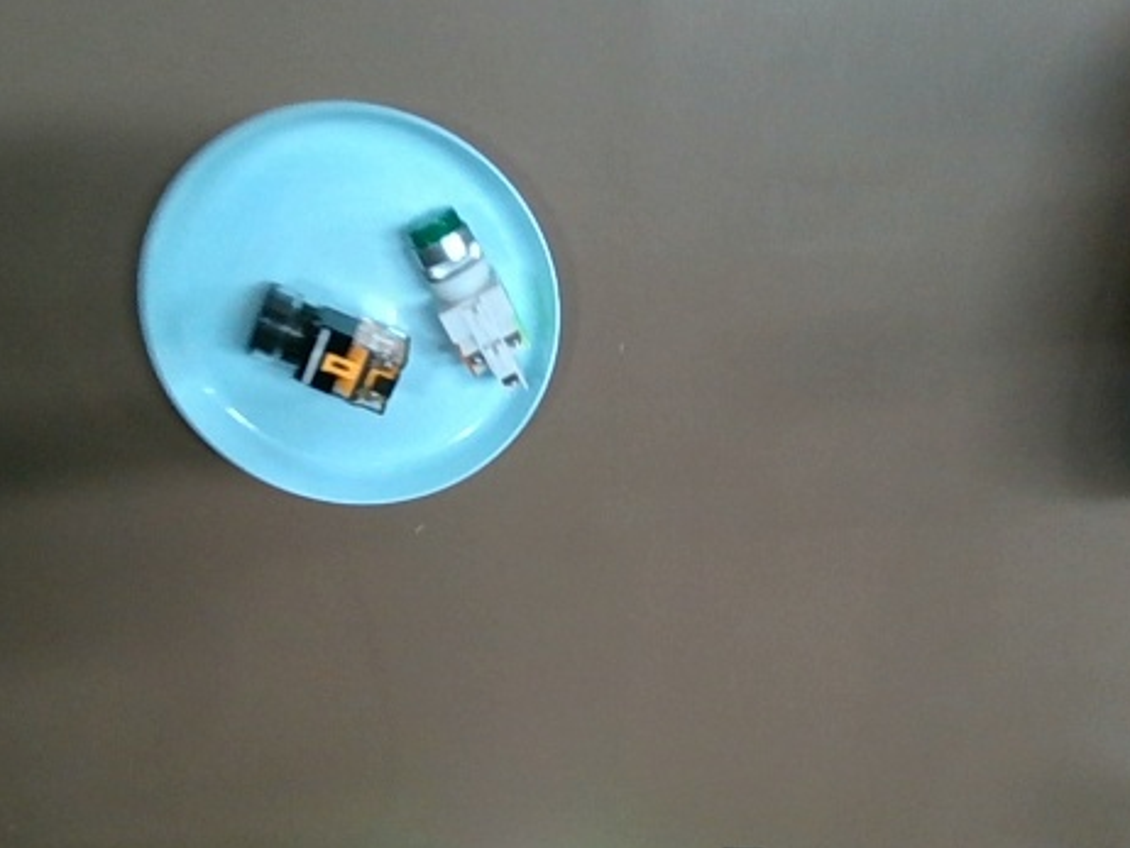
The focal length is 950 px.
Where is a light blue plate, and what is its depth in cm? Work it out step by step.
Position in the image: (299, 199)
Endpoints: (140, 303), (558, 303)
Span in the image = 558 − 140 = 418 px
Actual span ≈ 18.5 cm
Depth = focal length × actual span ÷ span in the image = 950 × 18.5 ÷ 418 = 42.0 cm
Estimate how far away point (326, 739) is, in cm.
56.4
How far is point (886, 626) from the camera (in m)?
0.55
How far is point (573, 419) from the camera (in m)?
0.47
